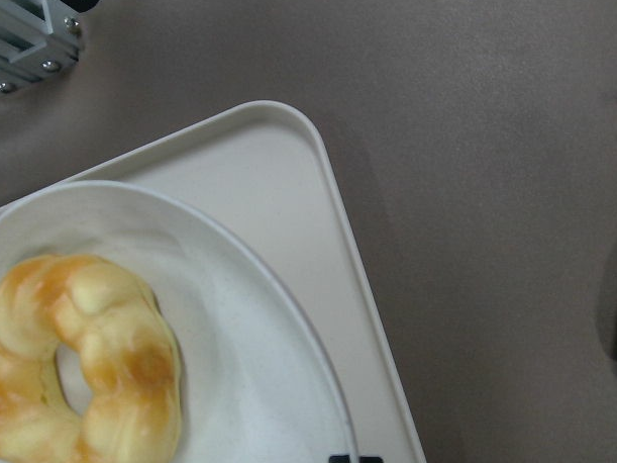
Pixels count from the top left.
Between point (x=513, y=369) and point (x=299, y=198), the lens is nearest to point (x=513, y=369).
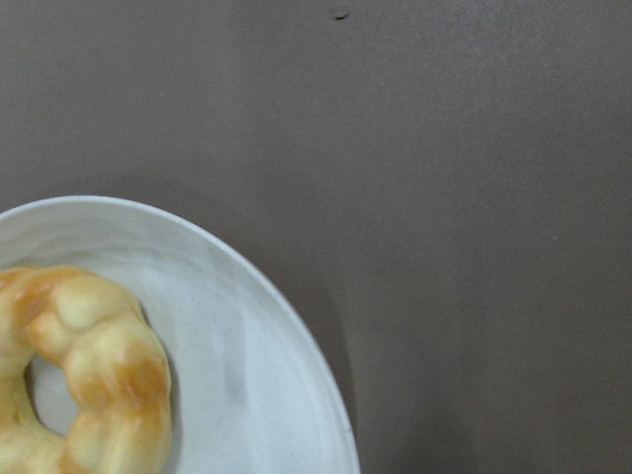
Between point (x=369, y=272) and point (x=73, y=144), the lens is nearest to point (x=369, y=272).
